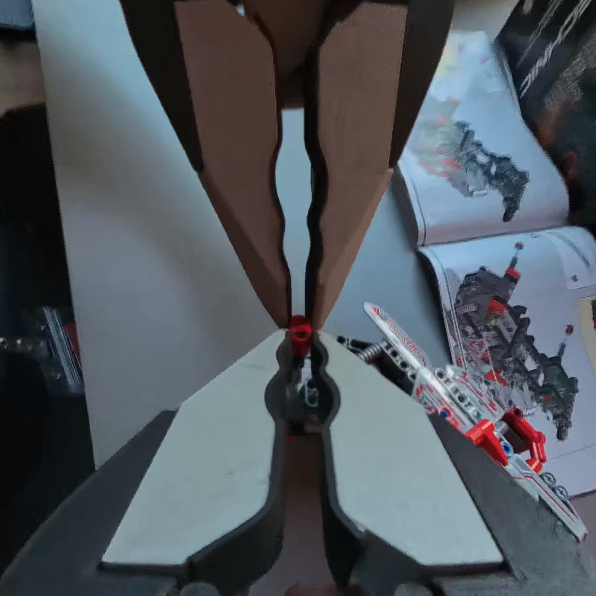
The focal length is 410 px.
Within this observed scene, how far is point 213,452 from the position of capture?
0.262 ft

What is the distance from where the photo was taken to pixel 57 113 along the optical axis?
315 millimetres

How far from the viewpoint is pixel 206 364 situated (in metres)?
0.25

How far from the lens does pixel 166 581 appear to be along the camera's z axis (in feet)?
0.18

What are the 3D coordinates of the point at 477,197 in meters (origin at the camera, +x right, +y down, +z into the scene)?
(0.130, -0.066, 0.317)

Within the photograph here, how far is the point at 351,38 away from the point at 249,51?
0.095 feet

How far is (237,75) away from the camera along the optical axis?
0.428 ft

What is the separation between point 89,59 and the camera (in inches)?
13.35

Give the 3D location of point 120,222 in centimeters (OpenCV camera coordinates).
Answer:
(-11.8, -4.4, 28.6)

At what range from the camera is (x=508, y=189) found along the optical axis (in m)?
0.32

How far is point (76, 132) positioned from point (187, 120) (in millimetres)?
223

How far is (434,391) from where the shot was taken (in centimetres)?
20.2

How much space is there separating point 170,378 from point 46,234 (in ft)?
0.75

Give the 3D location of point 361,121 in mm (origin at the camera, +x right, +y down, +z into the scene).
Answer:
(19, -50, 137)

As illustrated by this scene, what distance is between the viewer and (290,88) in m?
0.17
